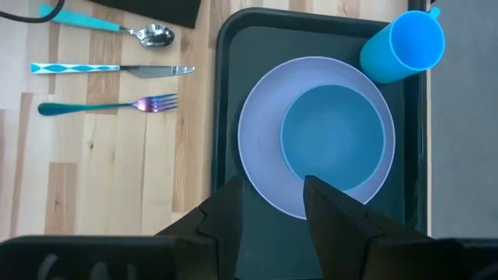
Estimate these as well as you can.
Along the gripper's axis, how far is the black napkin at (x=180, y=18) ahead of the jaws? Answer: Something like 34.7 cm.
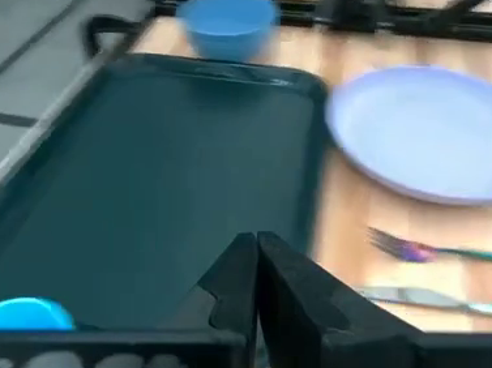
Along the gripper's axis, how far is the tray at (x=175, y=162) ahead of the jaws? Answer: Something like 39.7 cm.
